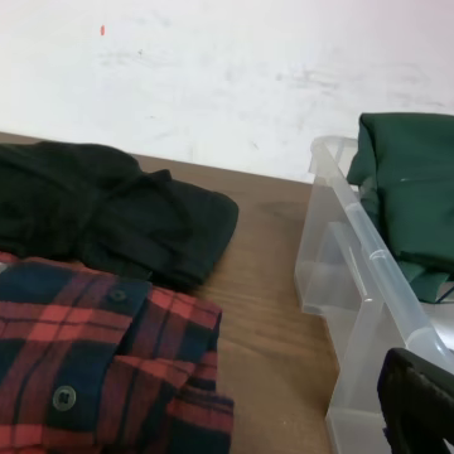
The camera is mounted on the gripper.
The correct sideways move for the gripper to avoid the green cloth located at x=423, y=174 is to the left.
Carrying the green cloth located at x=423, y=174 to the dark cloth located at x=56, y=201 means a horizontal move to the left in the frame.
